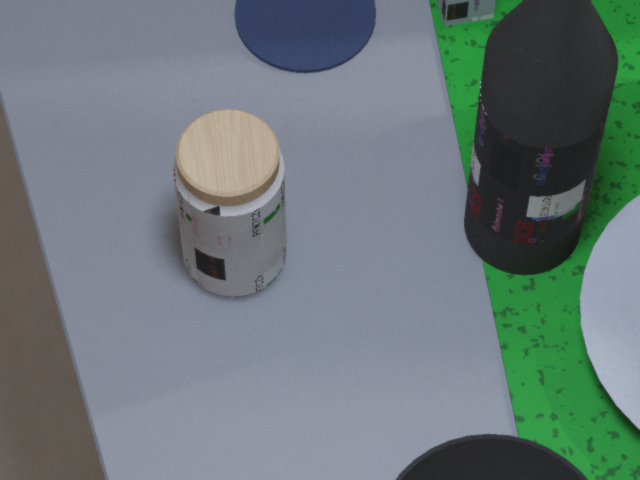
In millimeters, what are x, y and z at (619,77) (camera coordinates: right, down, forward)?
(203, -110, 1352)

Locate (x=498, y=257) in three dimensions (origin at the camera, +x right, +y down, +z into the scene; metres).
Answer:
(0.113, 0.011, 1.264)

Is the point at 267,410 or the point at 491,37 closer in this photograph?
the point at 491,37

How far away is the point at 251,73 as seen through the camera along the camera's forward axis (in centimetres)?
135.7

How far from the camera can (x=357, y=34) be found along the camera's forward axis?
1368mm

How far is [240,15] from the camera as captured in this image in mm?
1376

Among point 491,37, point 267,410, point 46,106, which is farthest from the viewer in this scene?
point 46,106

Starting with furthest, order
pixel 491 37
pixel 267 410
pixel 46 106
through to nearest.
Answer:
pixel 46 106, pixel 267 410, pixel 491 37

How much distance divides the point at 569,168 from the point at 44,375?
1.031 metres

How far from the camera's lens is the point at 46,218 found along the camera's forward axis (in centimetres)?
129.9

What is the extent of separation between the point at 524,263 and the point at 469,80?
0.154 meters

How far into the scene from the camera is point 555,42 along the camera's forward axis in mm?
1087

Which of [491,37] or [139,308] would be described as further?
[139,308]

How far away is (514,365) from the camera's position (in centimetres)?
124.3

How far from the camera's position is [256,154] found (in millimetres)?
1176

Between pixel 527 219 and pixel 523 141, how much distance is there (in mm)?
84

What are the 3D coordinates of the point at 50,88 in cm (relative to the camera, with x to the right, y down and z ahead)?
(-18.2, -10.2, 135.0)

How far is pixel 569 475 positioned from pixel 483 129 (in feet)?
0.692

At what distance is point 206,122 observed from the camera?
1.187 meters

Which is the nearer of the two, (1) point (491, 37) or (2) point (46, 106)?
(1) point (491, 37)

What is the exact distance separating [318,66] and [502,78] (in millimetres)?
260

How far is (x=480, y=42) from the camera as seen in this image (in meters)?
1.366

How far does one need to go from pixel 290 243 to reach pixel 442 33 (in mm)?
194
